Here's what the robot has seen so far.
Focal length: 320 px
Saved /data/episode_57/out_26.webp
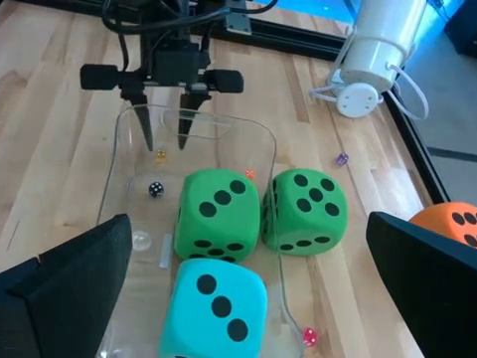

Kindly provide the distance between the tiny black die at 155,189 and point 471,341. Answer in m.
0.351
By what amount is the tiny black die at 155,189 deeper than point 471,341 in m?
0.317
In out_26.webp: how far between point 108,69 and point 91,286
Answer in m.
0.317
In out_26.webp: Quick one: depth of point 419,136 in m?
0.588
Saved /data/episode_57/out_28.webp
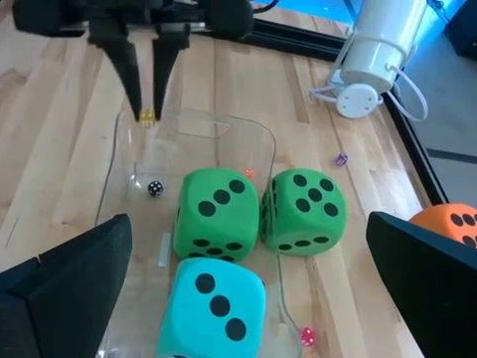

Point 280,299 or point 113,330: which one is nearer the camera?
point 113,330
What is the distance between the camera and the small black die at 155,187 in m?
0.387
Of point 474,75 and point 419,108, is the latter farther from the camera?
no
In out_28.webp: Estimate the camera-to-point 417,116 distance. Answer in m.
0.602
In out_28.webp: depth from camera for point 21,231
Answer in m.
0.331
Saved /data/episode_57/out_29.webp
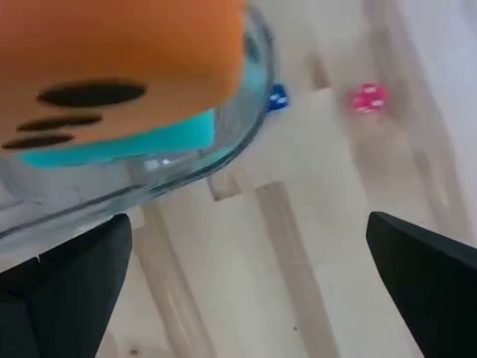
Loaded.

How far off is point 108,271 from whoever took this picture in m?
0.088
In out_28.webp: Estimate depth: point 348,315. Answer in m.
0.377
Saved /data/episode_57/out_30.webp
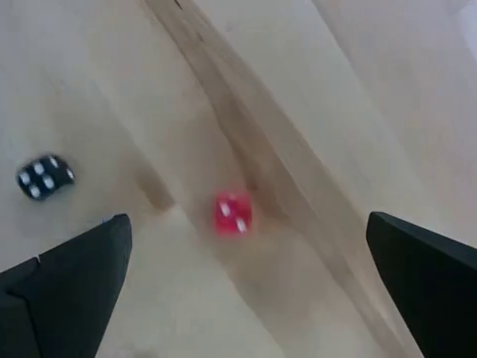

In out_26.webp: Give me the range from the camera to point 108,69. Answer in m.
0.342
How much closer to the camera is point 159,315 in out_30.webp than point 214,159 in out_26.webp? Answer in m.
0.323
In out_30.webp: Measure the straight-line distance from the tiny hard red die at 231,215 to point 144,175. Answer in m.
0.039
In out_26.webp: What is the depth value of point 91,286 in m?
0.079
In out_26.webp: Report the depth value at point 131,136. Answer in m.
0.442
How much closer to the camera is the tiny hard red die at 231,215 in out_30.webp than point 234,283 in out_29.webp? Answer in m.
0.071
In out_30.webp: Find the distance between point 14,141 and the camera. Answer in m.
0.124
